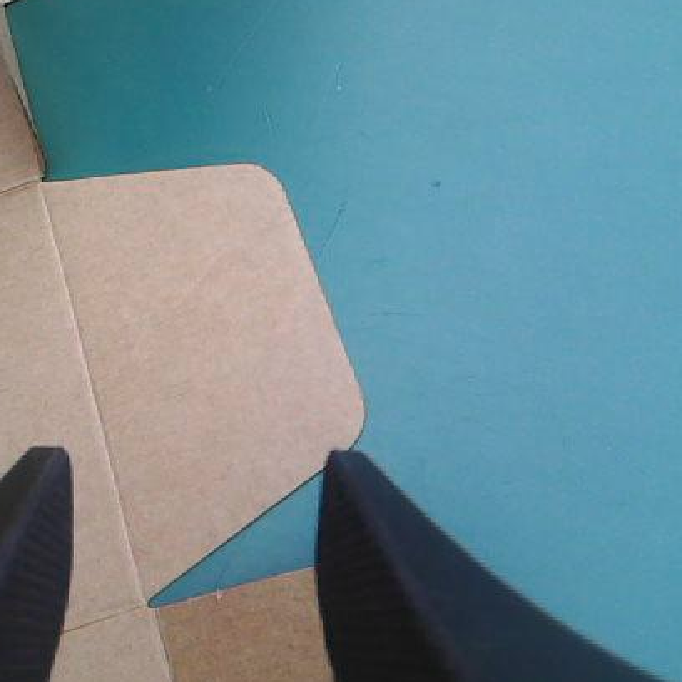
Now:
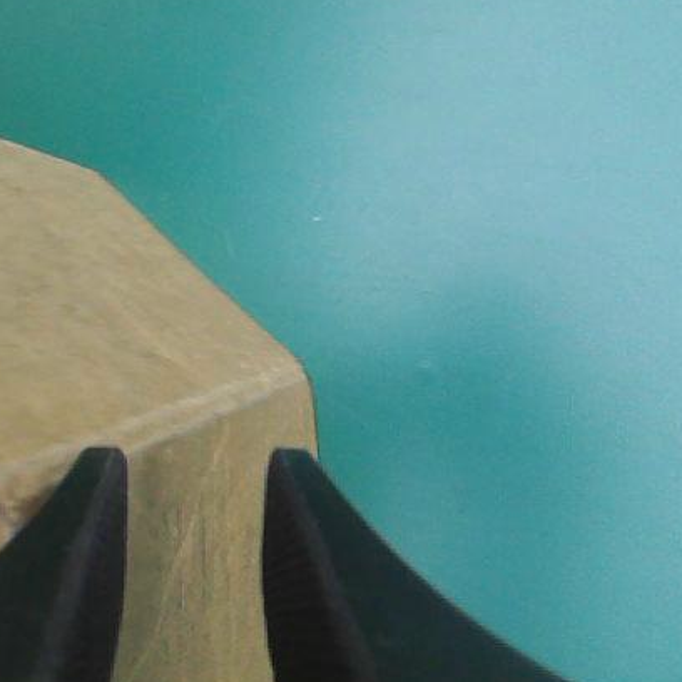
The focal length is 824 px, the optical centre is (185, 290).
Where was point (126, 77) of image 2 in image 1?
[176, 2]
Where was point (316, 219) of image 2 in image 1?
[341, 82]
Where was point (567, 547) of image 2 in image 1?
[580, 295]
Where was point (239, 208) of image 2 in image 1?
[276, 82]
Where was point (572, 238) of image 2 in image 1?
[542, 69]
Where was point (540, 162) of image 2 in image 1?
[509, 22]
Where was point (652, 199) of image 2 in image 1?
[595, 36]
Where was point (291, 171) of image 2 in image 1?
[317, 51]
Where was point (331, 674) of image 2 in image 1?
on the gripper
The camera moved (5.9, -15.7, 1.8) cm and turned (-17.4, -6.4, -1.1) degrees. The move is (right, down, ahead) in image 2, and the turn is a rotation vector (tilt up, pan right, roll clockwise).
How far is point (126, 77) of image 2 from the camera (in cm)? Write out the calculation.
Match in image 1: (176, 2)
Lens distortion: small
Corrected for the turn = (176, 2) rotated by (17.4, 6.4, 1.1) degrees = (285, -326)
Shift in y = -326 − 77 = -403 px
Pixels from centre = -326 − 290 = -616 px
Depth = (focal length × move down − pixels from centre × move ahead) / shift = (824 × (-15.7) − (-616) × 1.8) / (-403) = (-12936.8 − (-1108.8)) / (-403) = -11828 / (-403) = 29.3 cm
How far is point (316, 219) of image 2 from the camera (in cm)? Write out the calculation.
Match in image 1: (341, 82)
Lens distortion: small
Corrected for the turn = (341, 82) rotated by (17.4, 6.4, 1.1) degrees = (476, -224)
Shift in y = -224 − 219 = -443 px
Pixels from centre = -224 − 290 = -514 px
Depth = (focal length × move down − pixels from centre × move ahead) / shift = (824 × (-15.7) − (-514) × 1.8) / (-443) = (-12936.8 − (-925.2)) / (-443) = -12011.6 / (-443) = 27.1 cm
